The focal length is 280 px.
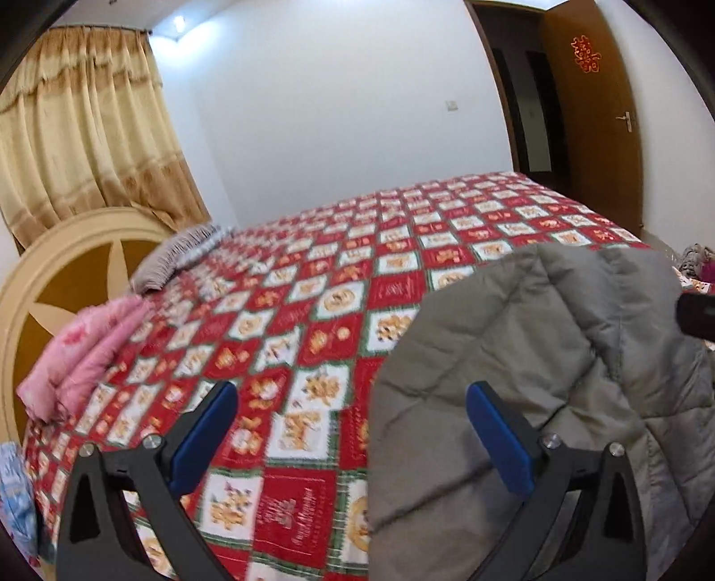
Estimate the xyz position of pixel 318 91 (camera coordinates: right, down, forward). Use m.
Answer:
(-0.240, -1.663, 1.655)

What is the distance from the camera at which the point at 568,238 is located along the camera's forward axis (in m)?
0.429

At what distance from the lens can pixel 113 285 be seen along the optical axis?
1.018 metres

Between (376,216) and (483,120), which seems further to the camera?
(483,120)

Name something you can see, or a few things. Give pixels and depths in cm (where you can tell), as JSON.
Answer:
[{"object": "grey pillow", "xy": [174, 259], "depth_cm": 112.6}, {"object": "red patchwork bedspread", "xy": [313, 286], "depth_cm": 56.8}, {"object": "grey quilted coat", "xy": [514, 358]}]

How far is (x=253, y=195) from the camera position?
2.171m

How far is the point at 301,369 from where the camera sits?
363 millimetres

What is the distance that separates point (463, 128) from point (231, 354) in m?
2.205

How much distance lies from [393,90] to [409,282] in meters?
1.975

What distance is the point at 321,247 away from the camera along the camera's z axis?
0.753m

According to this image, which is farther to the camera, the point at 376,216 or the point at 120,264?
the point at 120,264

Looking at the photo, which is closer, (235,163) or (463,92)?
(463,92)

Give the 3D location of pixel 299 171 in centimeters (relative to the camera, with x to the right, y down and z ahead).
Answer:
(-41.0, -109.8, 203.5)

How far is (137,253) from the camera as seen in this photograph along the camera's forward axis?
1.186 m

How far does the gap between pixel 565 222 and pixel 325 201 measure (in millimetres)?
1926

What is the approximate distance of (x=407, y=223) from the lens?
0.723 meters

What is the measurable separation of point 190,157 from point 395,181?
1.670 meters

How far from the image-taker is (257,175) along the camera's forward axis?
2.071 m
